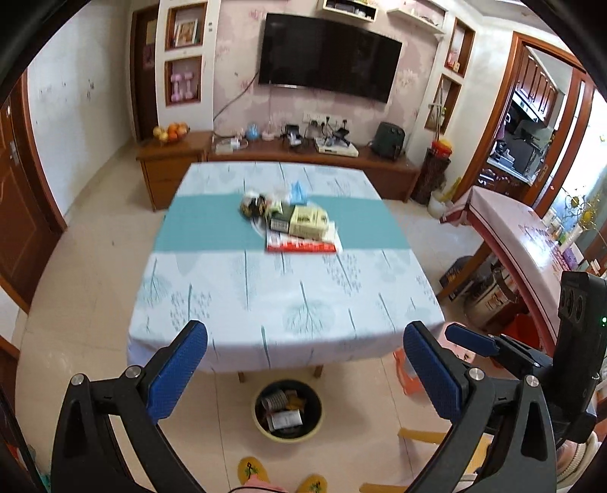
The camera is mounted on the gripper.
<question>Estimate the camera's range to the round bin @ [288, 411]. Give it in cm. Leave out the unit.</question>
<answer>72.6</answer>
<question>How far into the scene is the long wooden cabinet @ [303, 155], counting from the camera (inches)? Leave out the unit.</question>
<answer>62.5</answer>
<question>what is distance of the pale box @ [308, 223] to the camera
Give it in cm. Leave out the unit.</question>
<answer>53.4</answer>
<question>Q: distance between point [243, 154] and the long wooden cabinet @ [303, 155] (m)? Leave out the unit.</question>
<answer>0.434</answer>
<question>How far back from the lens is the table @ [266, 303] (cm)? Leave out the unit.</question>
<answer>43.1</answer>
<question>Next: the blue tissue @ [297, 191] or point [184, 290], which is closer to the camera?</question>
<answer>point [184, 290]</answer>
